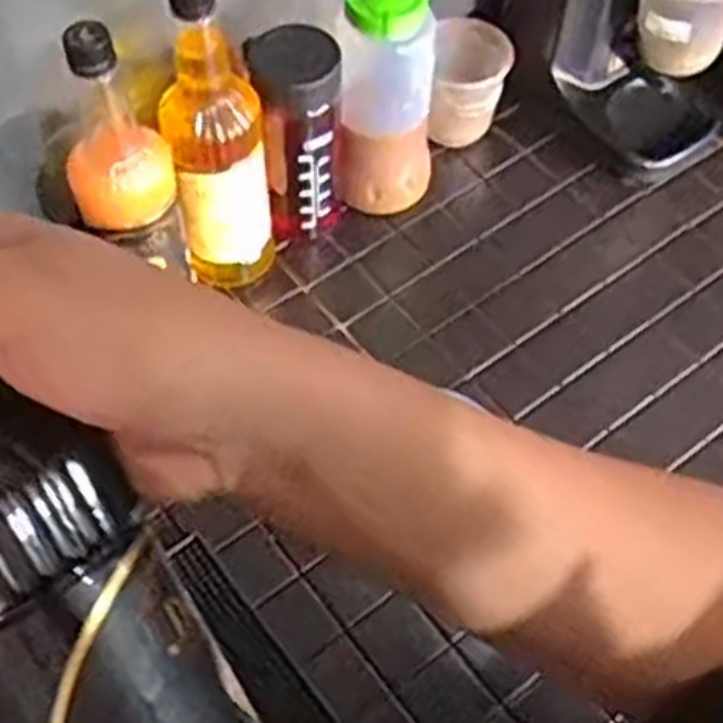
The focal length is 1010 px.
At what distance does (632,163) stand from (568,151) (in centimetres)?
6.0

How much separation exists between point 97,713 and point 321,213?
635 millimetres

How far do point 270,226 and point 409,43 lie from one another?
0.189 metres

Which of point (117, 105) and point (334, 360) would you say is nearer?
point (334, 360)

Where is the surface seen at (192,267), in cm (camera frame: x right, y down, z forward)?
(-13.9, -7.8, 82.1)

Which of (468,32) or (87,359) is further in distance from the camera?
(468,32)

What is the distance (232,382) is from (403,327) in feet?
1.920

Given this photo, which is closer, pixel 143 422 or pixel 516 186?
pixel 143 422

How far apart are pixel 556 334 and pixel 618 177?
0.169 metres

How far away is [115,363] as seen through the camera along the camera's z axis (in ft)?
0.818

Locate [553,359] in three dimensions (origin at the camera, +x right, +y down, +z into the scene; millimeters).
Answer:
(161, -2, 851)

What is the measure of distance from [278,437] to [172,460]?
0.030 meters

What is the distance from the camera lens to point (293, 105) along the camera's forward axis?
75.0cm

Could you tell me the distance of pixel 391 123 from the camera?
82.2 centimetres

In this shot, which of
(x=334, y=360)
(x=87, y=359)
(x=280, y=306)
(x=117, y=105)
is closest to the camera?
(x=87, y=359)

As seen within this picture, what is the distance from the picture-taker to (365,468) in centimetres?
28.1

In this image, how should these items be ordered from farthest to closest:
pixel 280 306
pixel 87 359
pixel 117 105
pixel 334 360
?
1. pixel 280 306
2. pixel 117 105
3. pixel 334 360
4. pixel 87 359

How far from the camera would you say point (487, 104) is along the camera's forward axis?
0.911 metres

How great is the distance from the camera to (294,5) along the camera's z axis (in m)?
0.821

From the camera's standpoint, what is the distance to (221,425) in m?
0.263

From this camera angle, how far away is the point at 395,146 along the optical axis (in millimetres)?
842

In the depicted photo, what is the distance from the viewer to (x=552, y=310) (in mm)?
859

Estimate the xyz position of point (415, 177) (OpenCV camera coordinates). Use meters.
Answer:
(0.047, -0.161, 0.883)
